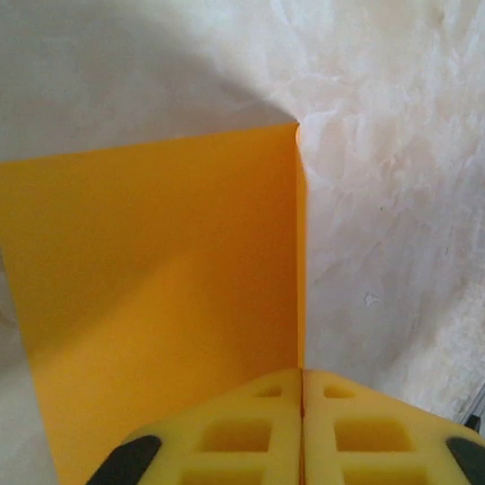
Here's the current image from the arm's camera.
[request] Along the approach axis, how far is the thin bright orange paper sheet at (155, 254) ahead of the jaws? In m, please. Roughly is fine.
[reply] 0.03 m
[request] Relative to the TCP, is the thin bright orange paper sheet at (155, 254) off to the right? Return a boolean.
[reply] false
